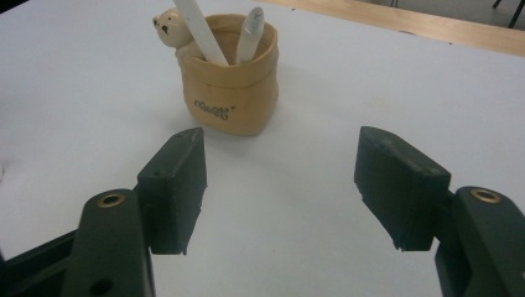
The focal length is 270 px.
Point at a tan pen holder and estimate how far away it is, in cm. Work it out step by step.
Pixel: (230, 92)
Endpoints: (182, 74), (275, 74)
Apparent size = 275 - 182 = 93 px
Actual size ~ 7.1 cm
Distance from the camera = focal length * actual size / apparent size = 270 * 7.1 / 93 = 20.6 cm
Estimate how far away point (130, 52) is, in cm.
33.2
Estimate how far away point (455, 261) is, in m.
0.064
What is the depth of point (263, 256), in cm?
18.1
